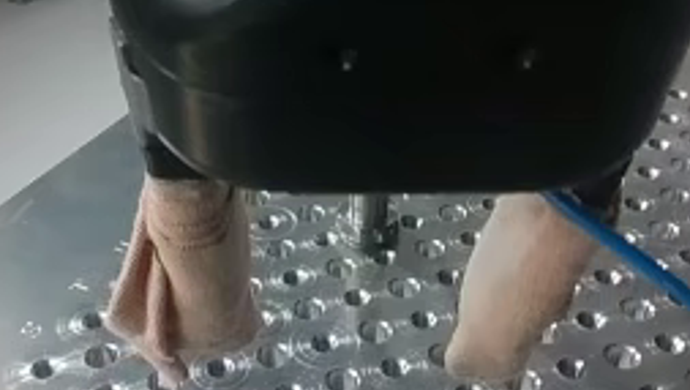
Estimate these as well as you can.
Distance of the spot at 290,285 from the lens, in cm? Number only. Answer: 23.5
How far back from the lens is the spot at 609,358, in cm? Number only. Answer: 21.3
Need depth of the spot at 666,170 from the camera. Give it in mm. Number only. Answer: 284
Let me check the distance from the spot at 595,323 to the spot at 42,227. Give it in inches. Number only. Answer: 6.6
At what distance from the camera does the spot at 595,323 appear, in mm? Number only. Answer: 225
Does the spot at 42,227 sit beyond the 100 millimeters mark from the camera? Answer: Yes.
